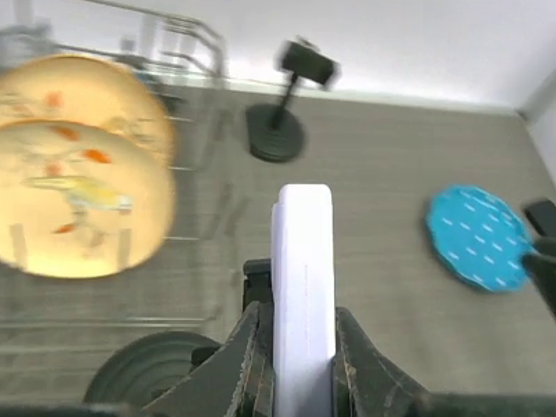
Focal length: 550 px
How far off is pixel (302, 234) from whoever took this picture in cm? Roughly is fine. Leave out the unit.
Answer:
11
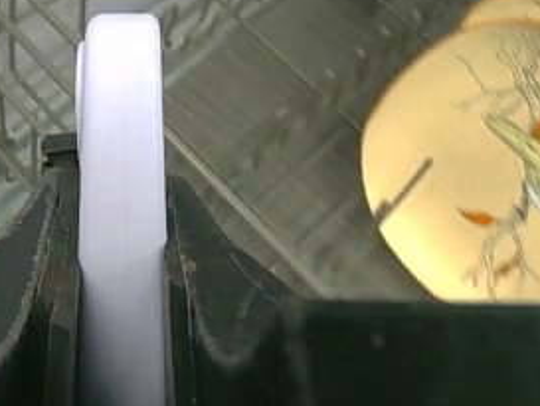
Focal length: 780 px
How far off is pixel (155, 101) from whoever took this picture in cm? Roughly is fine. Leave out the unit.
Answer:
11
